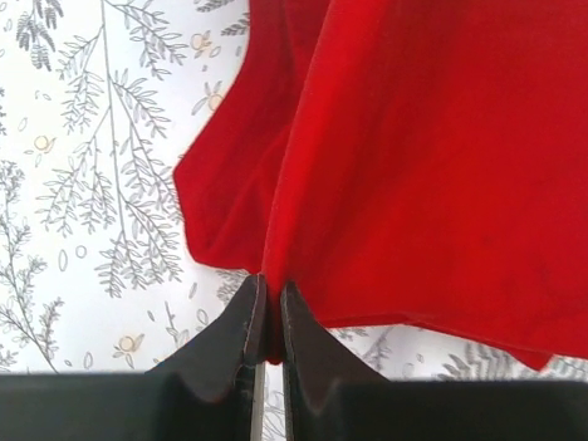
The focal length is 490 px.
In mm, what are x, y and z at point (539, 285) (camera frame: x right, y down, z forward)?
(120, 32, 244)

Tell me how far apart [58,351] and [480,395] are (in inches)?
10.75

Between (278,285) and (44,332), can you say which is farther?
(44,332)

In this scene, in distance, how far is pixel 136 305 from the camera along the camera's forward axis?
25.9cm

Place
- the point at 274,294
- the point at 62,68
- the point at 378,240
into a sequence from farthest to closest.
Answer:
the point at 62,68 → the point at 378,240 → the point at 274,294

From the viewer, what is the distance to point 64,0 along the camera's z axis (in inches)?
10.15

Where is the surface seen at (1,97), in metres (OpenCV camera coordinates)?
(-0.157, -0.066, 0.258)

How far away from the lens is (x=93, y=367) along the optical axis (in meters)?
0.26

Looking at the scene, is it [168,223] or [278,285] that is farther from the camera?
[168,223]

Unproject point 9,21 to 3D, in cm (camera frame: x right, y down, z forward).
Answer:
(-15.3, -10.6, 25.8)

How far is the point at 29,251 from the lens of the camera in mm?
259

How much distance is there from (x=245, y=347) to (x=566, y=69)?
0.23 meters

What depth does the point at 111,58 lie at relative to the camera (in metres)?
0.26

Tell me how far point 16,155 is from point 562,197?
0.927ft

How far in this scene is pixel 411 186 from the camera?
0.808 feet

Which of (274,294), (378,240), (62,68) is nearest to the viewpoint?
(274,294)

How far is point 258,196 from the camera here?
0.25m

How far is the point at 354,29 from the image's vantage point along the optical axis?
0.539 ft

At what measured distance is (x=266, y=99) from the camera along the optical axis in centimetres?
25.4

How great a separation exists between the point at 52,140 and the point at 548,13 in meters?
0.26

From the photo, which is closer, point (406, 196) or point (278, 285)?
point (278, 285)

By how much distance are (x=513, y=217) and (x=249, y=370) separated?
0.19m

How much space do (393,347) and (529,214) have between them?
0.10 meters
